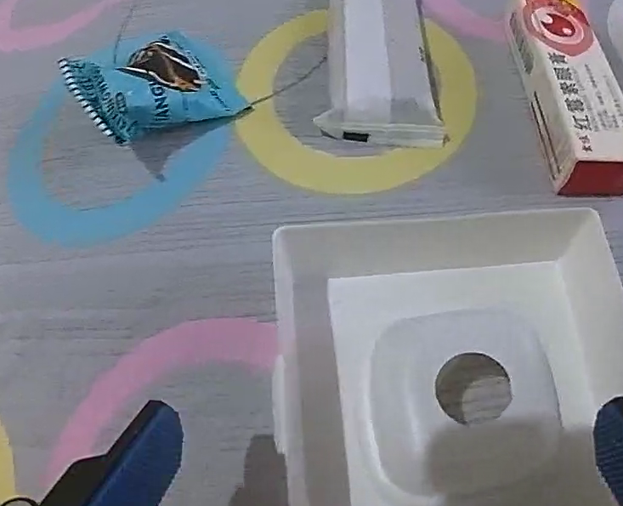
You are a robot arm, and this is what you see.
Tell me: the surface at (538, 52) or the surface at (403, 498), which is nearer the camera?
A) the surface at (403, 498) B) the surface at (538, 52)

A

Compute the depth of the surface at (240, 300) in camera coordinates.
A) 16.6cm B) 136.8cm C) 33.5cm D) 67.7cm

A

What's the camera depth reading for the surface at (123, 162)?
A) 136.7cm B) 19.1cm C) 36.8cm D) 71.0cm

B

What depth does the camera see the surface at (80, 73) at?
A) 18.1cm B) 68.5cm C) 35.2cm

A

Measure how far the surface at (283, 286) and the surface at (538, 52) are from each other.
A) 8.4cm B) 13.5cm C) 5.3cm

B

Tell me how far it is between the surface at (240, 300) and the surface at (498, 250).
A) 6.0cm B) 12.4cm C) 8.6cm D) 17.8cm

C

